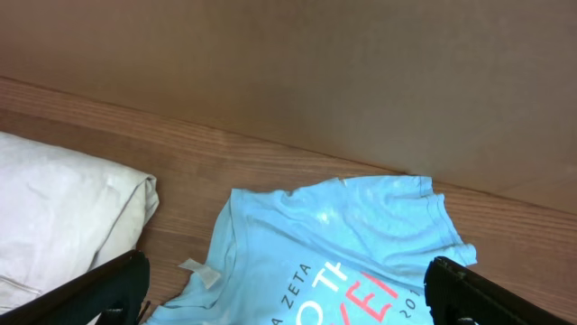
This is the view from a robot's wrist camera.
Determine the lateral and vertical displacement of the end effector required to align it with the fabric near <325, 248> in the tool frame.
Right: 51 mm / down: 214 mm.

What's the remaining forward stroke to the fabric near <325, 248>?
243 mm.

